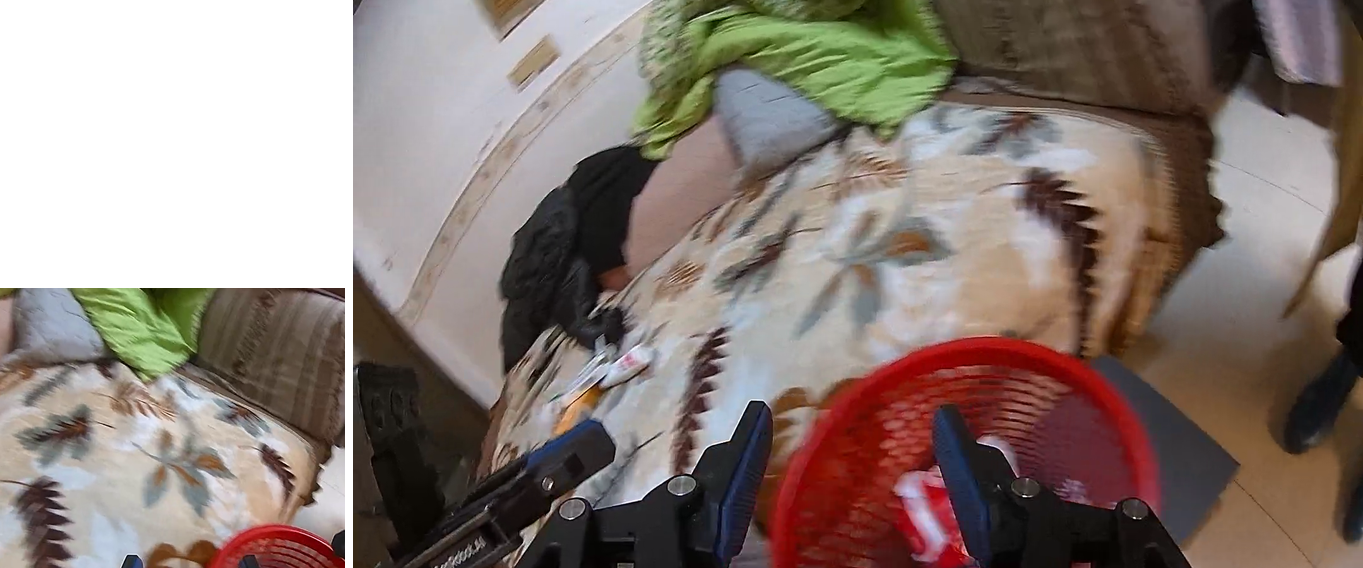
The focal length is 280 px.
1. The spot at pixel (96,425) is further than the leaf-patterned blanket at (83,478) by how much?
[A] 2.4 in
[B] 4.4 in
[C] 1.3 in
B
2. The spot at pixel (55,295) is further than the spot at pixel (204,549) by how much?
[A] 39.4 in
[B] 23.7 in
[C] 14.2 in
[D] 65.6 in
C
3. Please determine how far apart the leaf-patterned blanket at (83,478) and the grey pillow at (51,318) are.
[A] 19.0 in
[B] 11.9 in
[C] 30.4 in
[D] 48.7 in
A
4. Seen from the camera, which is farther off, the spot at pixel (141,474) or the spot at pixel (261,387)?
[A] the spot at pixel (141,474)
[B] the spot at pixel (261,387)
B
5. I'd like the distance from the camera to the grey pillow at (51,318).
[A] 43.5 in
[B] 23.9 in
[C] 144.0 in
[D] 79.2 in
B
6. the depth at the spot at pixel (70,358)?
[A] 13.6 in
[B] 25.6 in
B
